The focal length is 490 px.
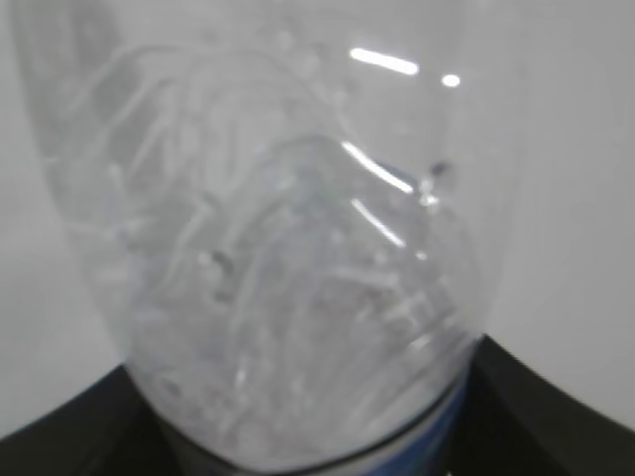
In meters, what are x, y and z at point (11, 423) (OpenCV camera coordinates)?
(-0.149, 0.098, 0.236)

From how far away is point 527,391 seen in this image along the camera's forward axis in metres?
0.080

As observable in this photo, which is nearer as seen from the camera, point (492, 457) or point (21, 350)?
point (492, 457)

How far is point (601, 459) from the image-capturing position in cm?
6.1

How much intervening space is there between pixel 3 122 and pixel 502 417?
0.327m

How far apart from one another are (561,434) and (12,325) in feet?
0.892

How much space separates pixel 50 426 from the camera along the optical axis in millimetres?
70

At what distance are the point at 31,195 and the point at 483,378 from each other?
295 millimetres

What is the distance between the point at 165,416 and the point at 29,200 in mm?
256

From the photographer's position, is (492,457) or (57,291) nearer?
(492,457)

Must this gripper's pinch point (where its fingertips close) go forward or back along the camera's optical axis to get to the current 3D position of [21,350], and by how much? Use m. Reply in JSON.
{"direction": "forward", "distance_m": 0.133}

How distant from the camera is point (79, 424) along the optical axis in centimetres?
7.1

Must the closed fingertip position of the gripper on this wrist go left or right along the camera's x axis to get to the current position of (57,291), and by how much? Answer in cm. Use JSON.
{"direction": "left", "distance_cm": 15.0}

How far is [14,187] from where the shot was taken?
0.948 ft

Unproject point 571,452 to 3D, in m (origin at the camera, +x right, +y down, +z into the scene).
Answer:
(0.032, 0.030, 0.062)

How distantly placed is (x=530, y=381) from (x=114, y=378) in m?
0.072

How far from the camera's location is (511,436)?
2.91 inches

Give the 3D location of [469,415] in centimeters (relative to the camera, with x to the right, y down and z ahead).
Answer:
(2.8, 3.7, 9.3)

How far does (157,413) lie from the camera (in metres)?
0.085

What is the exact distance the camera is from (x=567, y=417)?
72mm

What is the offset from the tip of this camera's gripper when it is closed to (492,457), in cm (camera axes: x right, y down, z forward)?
(3.0, 1.5, -3.9)

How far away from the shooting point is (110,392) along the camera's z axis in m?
0.080

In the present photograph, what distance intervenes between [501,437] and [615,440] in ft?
0.058
